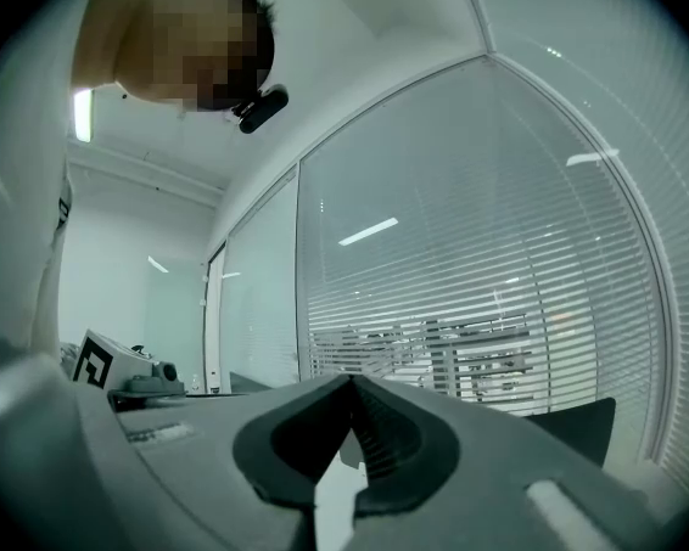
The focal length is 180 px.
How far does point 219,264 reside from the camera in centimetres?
178.8

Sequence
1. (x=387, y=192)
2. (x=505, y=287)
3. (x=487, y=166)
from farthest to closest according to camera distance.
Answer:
(x=387, y=192), (x=487, y=166), (x=505, y=287)

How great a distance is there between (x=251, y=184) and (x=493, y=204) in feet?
6.035

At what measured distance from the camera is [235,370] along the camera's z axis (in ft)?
3.691

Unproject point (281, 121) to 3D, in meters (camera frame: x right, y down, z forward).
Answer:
(-0.654, -1.576, 1.523)

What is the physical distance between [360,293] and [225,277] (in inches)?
56.55

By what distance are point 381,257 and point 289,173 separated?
958 millimetres

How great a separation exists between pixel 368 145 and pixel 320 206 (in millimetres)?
365

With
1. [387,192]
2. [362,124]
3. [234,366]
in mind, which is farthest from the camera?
[234,366]

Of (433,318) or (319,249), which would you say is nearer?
(433,318)

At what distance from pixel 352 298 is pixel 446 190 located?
482 mm

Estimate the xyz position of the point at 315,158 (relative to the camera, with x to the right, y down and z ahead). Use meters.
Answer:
(-0.174, -0.691, 0.985)

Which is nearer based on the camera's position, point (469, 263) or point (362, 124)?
point (469, 263)

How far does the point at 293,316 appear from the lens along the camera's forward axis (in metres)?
0.822

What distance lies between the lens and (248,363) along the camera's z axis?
1.018m

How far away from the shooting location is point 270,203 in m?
1.223

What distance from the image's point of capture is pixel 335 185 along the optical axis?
0.826 meters

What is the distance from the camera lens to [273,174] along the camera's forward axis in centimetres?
126.8

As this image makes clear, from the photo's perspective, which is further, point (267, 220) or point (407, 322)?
point (267, 220)

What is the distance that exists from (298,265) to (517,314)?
84.3cm

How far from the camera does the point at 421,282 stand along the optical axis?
512 mm

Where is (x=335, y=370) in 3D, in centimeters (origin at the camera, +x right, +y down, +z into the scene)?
(-3.7, 35.7, 64.3)

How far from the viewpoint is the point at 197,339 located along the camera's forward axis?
71.36 inches
